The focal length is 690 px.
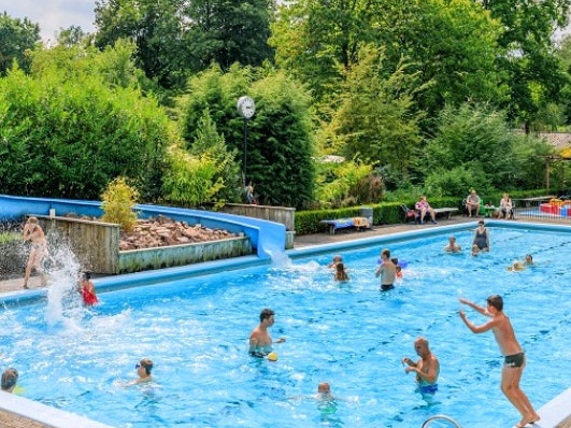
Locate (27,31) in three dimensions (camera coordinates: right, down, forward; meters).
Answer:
(-28.21, -19.96, 77.09)

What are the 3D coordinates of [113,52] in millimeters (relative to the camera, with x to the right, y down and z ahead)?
(-12757, -12029, 52082)

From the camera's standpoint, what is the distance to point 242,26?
5719 cm

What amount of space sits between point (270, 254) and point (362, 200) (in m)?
10.6

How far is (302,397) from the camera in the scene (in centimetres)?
985

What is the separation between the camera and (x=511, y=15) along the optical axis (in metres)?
45.2

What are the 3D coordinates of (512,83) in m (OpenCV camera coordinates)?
(15.44, -8.89, 46.64)

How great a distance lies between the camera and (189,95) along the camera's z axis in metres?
25.8

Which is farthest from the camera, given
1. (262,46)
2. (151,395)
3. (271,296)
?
(262,46)

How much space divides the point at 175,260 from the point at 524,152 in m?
25.8

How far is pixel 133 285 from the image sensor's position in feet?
51.8

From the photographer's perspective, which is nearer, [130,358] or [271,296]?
[130,358]

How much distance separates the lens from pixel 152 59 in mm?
59113

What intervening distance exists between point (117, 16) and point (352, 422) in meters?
55.3

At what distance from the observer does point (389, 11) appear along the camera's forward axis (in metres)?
37.7

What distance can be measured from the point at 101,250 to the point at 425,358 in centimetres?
891

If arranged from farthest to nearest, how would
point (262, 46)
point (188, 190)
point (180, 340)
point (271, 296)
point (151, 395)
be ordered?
point (262, 46), point (188, 190), point (271, 296), point (180, 340), point (151, 395)

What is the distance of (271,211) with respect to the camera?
2210 cm

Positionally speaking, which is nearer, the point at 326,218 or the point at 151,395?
the point at 151,395

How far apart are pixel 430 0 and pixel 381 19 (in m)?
3.37

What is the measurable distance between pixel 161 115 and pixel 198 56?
111 feet

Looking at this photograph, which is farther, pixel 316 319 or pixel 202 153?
pixel 202 153

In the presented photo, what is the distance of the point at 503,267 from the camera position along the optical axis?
20.5 meters
